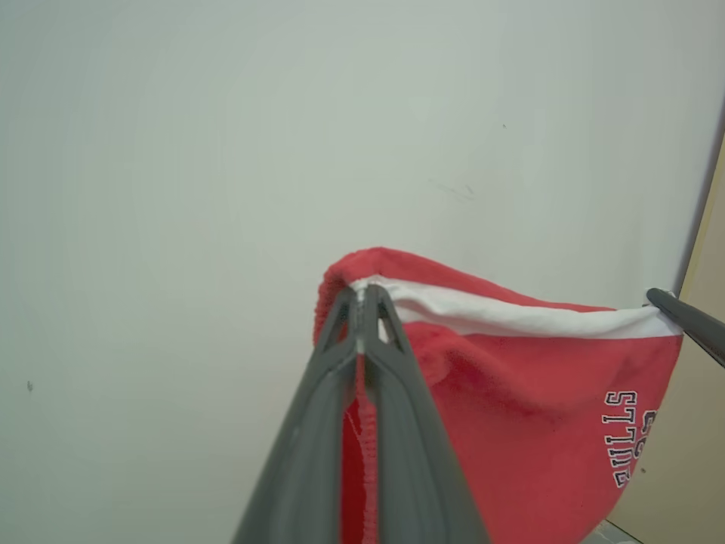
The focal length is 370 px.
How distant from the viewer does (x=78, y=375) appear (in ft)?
0.892

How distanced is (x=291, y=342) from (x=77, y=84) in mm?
278

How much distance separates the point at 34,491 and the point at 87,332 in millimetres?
133

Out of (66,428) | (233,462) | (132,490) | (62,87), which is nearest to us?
(62,87)

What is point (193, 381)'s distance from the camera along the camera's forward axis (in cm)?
32.8

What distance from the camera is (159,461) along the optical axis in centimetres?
32.3

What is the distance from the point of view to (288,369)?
38.5 centimetres

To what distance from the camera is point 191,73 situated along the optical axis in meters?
0.313

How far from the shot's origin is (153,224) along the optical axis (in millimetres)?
281

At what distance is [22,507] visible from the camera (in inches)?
10.39

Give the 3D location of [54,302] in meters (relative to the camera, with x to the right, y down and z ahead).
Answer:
(-0.222, 0.022, 0.253)

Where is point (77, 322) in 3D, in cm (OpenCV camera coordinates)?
(-21.4, 3.8, 26.5)

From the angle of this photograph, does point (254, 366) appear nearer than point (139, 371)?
No

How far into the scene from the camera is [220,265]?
0.320 meters

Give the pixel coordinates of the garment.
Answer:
(512,407)

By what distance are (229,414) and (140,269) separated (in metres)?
0.165

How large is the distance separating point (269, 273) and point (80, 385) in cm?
17.3
